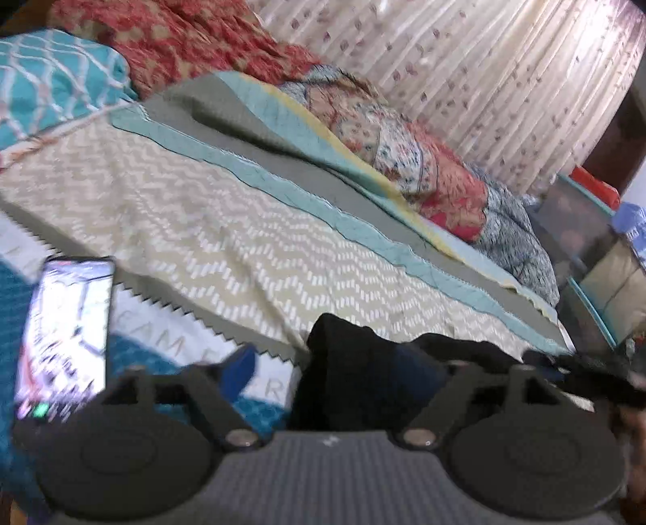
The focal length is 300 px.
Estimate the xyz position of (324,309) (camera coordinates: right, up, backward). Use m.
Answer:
(-0.007, -0.031, -0.312)

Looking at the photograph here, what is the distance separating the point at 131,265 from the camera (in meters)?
0.218

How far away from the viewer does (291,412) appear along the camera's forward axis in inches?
7.84

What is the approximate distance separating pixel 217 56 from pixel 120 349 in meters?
0.797

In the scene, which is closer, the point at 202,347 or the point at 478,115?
the point at 202,347

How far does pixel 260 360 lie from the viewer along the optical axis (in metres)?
0.226

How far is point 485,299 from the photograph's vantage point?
23.55 inches

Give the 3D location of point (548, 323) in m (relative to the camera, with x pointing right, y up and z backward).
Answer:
(0.706, -0.144, -0.785)

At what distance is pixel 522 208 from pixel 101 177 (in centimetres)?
132.3

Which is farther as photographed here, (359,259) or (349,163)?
(349,163)

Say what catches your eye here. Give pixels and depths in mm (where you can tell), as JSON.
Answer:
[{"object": "black pants", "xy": [363, 380]}, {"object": "phone", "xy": [67, 330]}, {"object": "bed", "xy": [242, 242], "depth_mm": 315}]

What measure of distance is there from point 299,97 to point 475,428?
2.671ft

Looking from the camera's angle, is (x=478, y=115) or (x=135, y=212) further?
(x=478, y=115)

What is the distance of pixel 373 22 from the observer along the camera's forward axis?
36.23 inches

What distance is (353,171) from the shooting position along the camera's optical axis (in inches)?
24.88

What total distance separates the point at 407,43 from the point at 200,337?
1376 millimetres

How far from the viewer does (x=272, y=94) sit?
0.612 m

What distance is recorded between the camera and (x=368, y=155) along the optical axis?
0.660 meters
